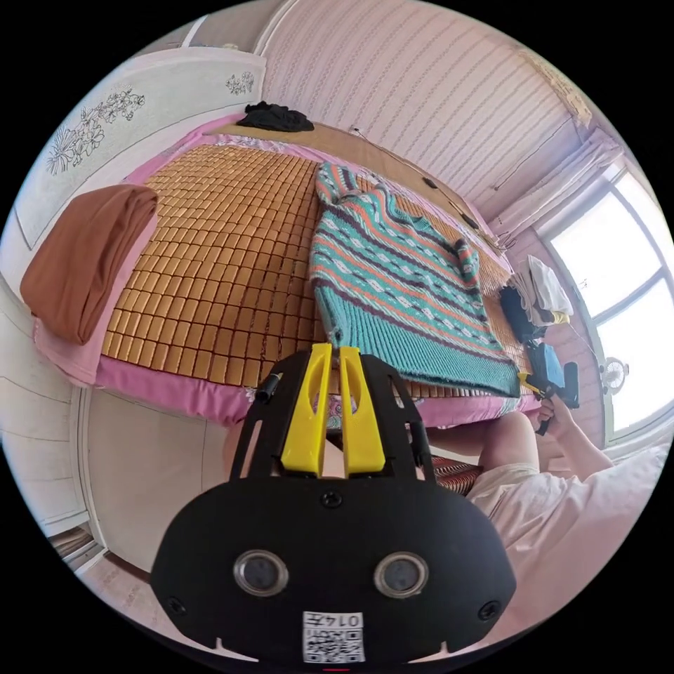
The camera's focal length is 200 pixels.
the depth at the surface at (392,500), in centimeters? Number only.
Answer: 4.5
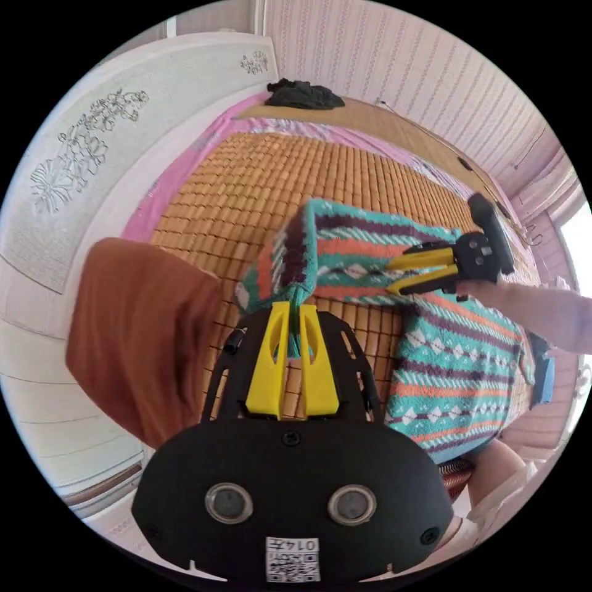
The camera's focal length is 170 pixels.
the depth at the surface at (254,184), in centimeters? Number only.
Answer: 39.2
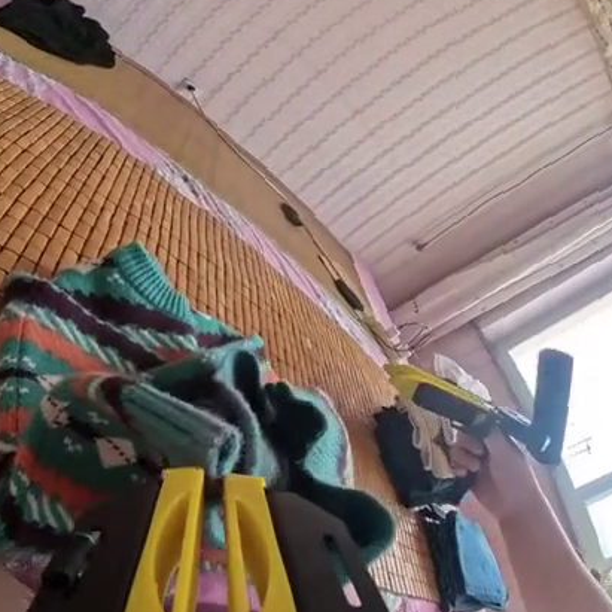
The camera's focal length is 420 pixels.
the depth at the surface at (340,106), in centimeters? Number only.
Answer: 236.5
